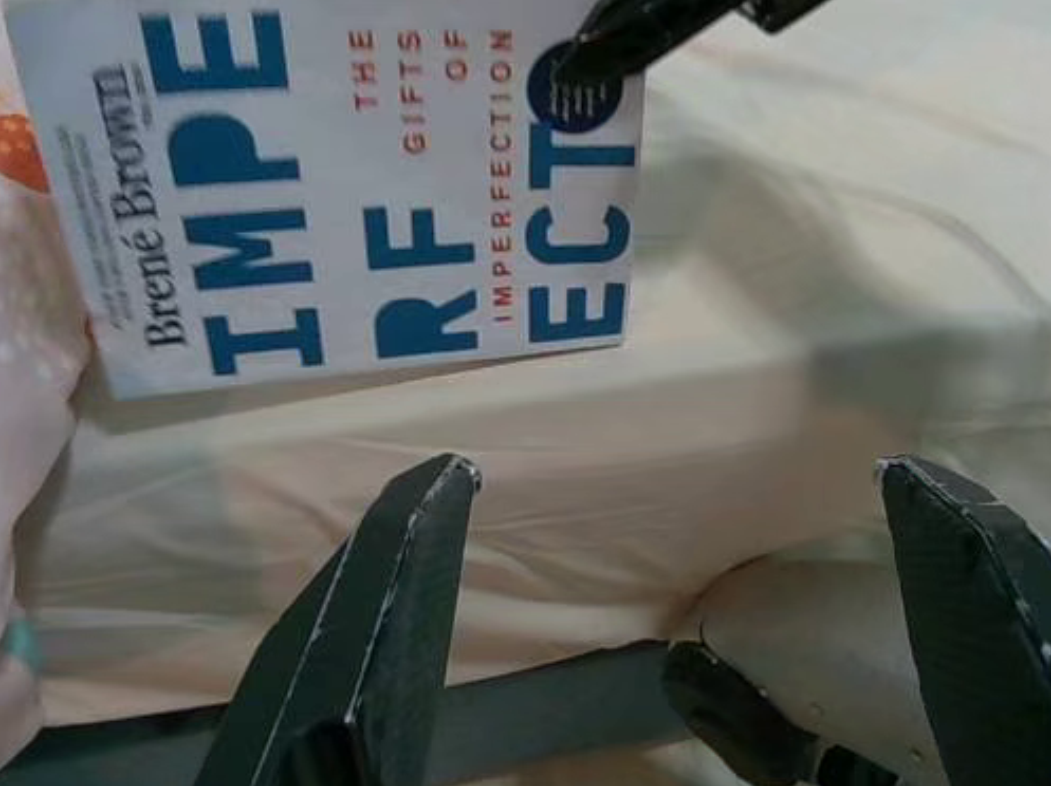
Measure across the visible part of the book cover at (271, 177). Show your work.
Actual span ≈ 18.4 cm
Opposite edges: (54, 198), (640, 144)
Apparent span = √((640 − 54)² + (198 − 144)²) = 588 px
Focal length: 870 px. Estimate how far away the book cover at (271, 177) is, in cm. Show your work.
Distance from the camera = focal length × actual span / apparent span = 870 × 18.4 / 588 = 27.2 cm
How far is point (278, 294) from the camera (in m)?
0.290
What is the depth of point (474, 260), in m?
0.307
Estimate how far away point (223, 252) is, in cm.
27.7
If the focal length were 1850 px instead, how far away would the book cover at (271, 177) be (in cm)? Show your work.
Distance from the camera = focal length × actual span / apparent span = 1850 × 18.4 / 588 = 57.9 cm
